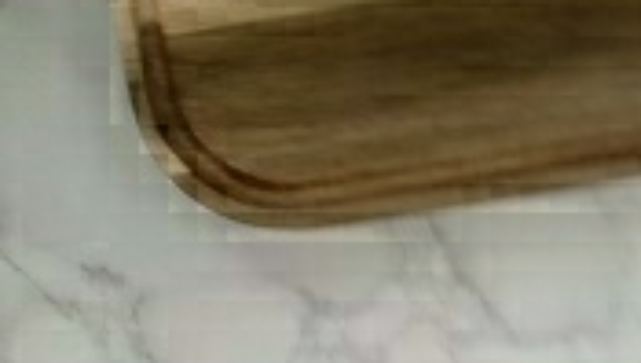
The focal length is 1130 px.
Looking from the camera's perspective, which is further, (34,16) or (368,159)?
(34,16)

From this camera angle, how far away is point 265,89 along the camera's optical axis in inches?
15.57

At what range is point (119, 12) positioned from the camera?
1.324 feet

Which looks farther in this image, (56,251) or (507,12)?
(56,251)

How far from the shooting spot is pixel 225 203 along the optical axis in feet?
1.295

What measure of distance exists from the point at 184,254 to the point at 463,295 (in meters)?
0.100

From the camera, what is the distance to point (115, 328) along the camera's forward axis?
41.3cm

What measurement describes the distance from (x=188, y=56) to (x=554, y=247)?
0.145 meters

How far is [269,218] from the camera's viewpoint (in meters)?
0.394

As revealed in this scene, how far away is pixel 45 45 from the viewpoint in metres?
0.422

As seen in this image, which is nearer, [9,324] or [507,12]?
[507,12]

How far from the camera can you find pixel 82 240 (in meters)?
0.416

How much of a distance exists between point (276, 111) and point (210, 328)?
0.265 ft

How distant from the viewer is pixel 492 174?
1.268 feet

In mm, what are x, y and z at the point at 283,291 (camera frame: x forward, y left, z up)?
(406, 13, -39)

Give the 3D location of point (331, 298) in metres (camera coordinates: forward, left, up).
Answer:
(0.403, -0.004, -0.041)

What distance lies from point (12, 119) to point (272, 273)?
11.0cm

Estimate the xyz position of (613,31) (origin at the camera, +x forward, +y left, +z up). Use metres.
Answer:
(0.380, -0.101, 0.052)

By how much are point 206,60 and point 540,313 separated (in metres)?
0.146

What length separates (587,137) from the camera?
38.2 cm
